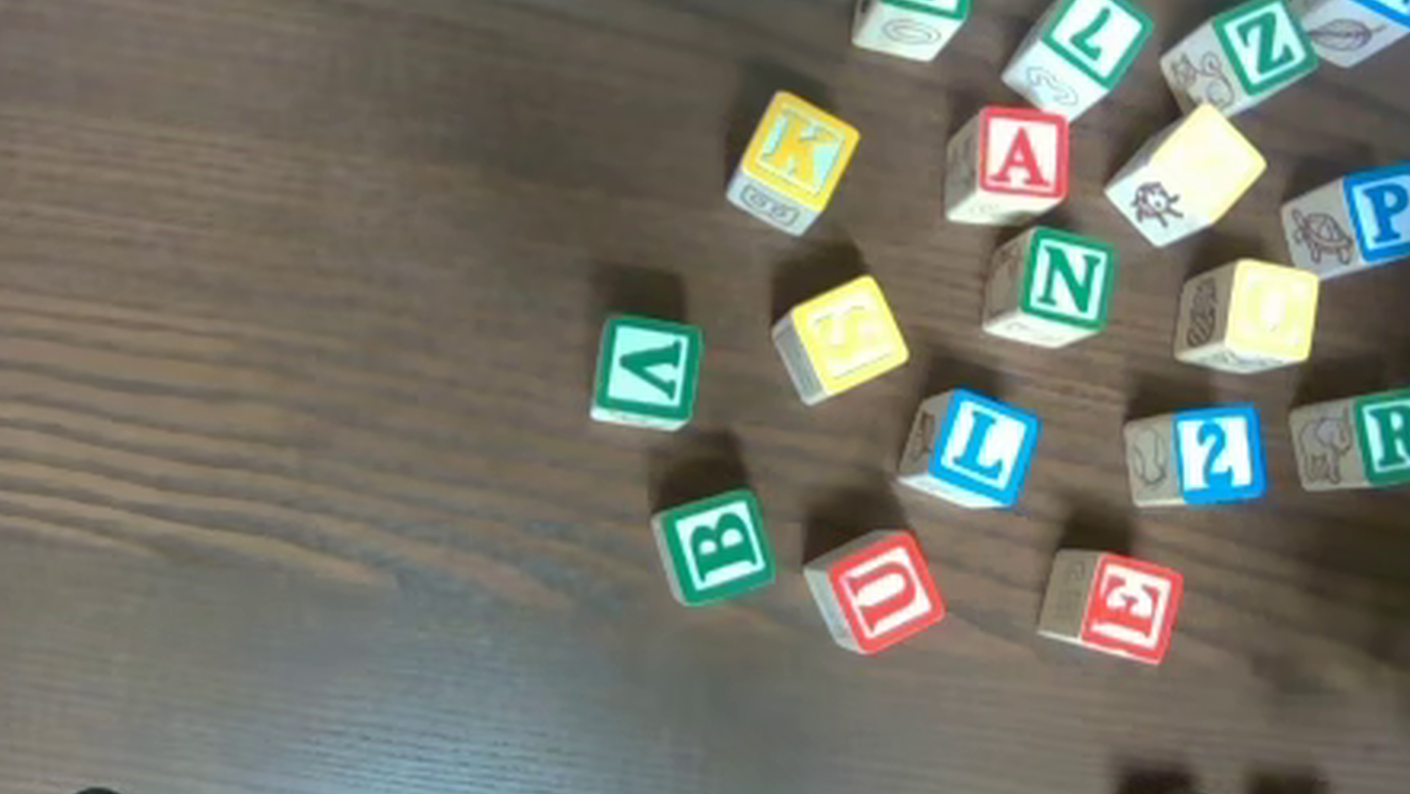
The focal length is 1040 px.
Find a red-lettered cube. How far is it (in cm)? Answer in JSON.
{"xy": [872, 581], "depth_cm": 32.4}
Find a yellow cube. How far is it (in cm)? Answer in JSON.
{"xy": [837, 336], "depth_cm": 32.7}
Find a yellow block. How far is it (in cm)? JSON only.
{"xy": [1207, 161], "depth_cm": 34.0}
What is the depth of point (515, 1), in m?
0.354
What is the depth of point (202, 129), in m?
0.344
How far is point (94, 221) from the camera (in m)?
0.340
